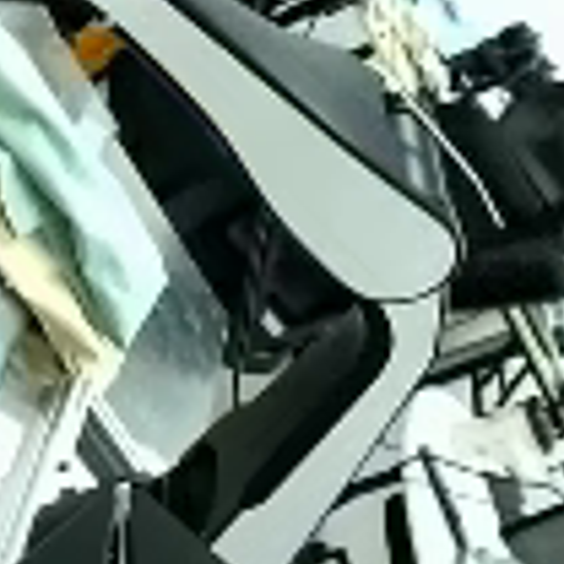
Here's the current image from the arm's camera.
What distance is there between the spot at pixel (246, 317) and the spot at pixel (73, 225) (m)? Leave out the unit.

1.077

From where this photo was taken, how far away is the spot at pixel (73, 496) (m)? Leave out the unit.

0.832

Compute the depth of the spot at pixel (73, 225) in camera coordinates. Use m. Leave out the unit.

0.927

The spot at pixel (458, 284) vs the spot at pixel (154, 311), which is nearer the lens?

spot at pixel (154, 311)

From where this photo was taken, how far away is the spot at pixel (246, 317) (m)? Leave out the unit.

1.996

How far is the spot at pixel (458, 284) away from the spot at pixel (73, 496) (m)? Leave out the unit.

1.308

